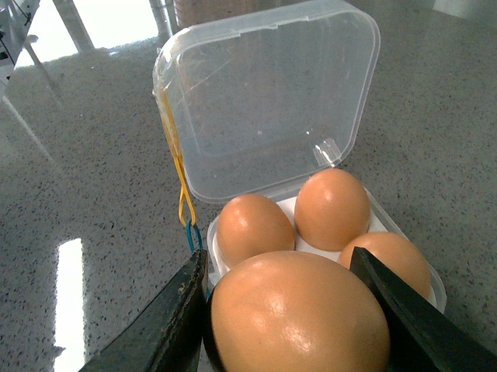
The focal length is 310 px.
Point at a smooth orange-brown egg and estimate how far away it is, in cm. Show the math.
Pixel: (331, 204)
Edge pixels: (299, 233), (363, 186)
Span in pixels = √((363 - 299)² + (233 - 186)²) = 79 px
Actual span ≈ 4.3 cm
Distance = focal length × actual span / span in pixels = 310 × 4.3 / 79 = 16.9 cm
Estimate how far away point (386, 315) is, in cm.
7.5
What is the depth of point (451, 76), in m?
0.35
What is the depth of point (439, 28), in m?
0.45
